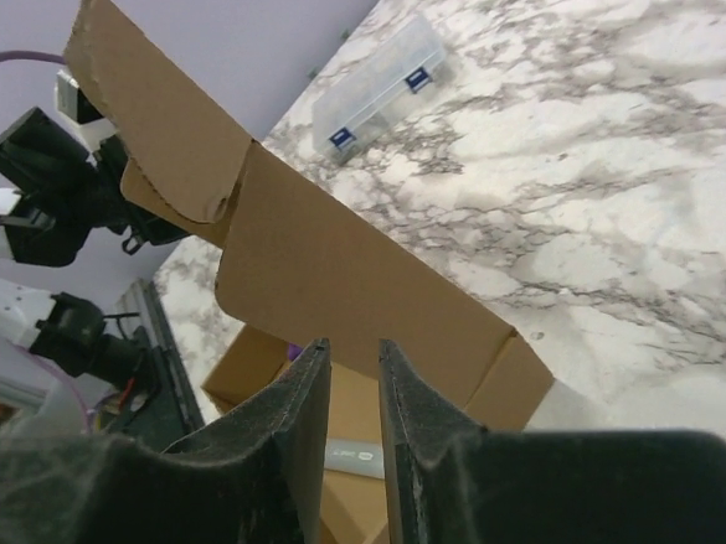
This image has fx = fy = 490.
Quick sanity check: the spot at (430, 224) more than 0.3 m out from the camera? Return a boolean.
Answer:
true
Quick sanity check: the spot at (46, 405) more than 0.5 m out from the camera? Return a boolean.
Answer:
true
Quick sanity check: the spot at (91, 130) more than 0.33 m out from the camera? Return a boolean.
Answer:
true
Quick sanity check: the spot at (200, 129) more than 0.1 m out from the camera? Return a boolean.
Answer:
true
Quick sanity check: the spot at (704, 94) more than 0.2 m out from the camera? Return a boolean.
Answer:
true
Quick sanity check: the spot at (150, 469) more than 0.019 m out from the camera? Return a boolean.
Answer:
true
